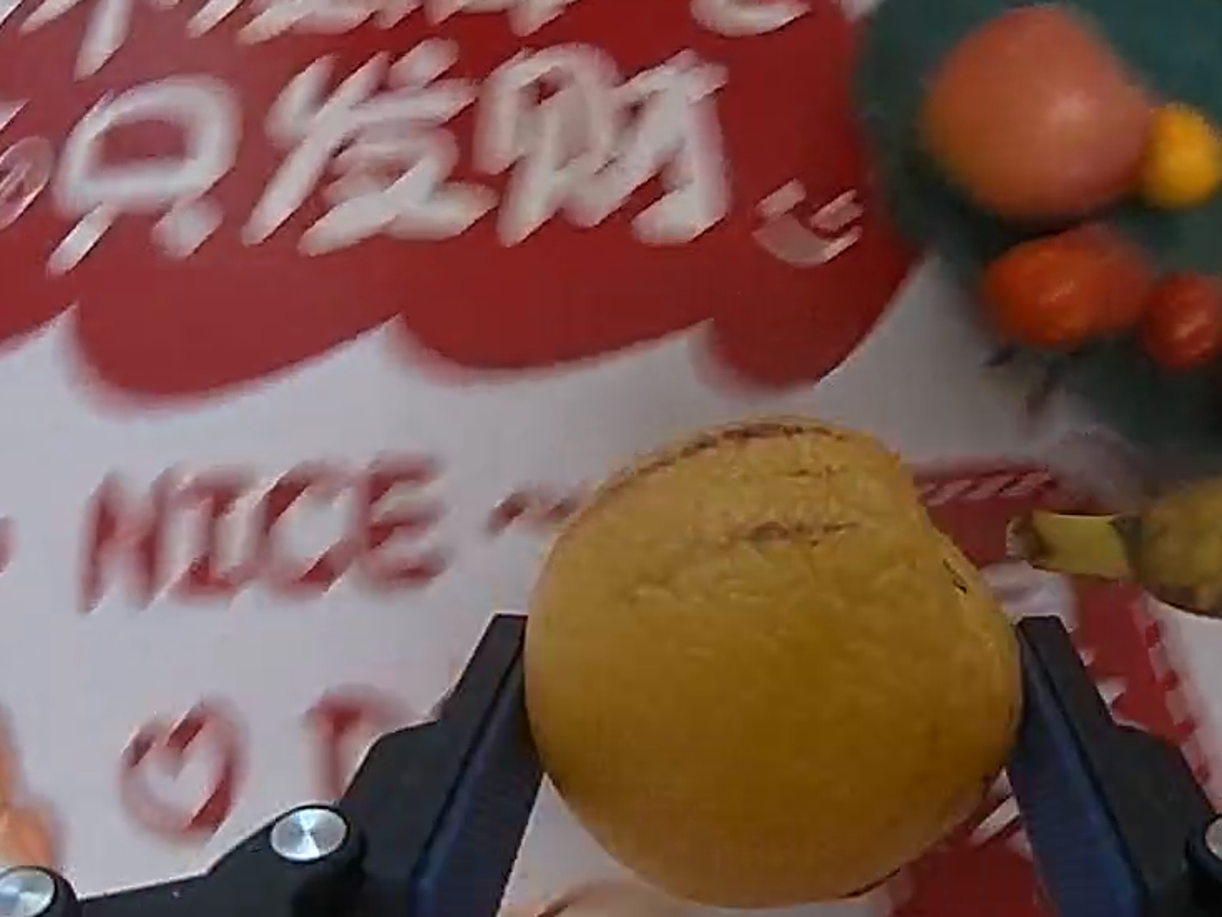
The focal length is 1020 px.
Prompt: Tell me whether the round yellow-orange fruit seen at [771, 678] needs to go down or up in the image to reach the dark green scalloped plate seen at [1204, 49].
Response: up

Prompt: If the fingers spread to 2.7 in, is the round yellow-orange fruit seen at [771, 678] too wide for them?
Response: no

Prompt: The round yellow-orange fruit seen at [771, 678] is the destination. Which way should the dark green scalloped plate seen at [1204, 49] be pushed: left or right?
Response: left

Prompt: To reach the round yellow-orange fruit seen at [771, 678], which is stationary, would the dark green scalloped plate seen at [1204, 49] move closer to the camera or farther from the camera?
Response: closer

